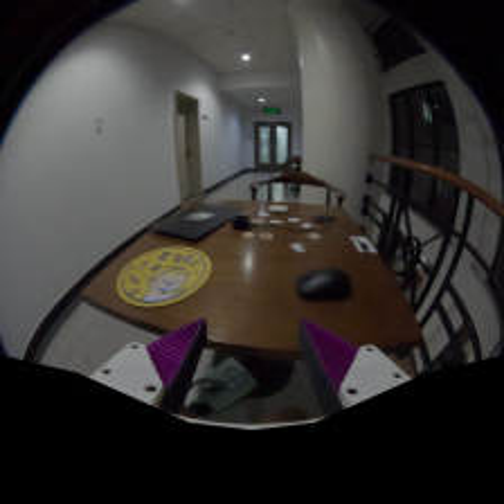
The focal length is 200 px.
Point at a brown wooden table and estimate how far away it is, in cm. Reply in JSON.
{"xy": [248, 271], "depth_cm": 41.0}
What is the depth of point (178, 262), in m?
0.435
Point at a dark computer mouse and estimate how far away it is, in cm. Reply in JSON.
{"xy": [325, 284], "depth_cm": 32.3}
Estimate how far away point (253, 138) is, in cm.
635.3
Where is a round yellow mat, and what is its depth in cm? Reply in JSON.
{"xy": [163, 275], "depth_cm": 38.8}
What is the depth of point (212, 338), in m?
0.260
